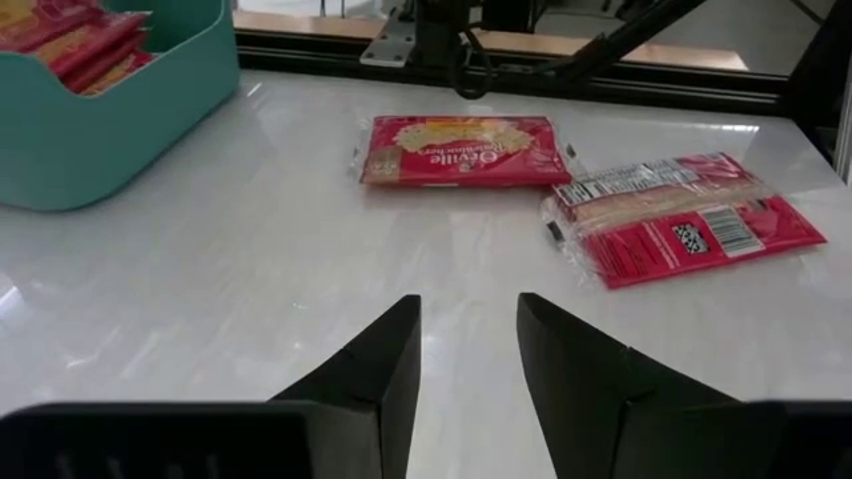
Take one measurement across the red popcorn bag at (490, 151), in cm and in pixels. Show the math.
Real size ~ 15.8 cm
Edge pixels: (366, 151), (559, 151)
Size in pixels = 559 - 366 = 193 px
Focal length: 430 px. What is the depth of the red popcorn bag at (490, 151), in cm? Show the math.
Distance = focal length * real size / size in pixels = 430 * 15.8 / 193 = 35.2 cm
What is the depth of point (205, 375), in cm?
23.1
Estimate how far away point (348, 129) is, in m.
0.40
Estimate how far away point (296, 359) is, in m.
0.24
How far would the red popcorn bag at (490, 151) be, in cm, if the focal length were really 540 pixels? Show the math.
Distance = focal length * real size / size in pixels = 540 * 15.8 / 193 = 44.2 cm
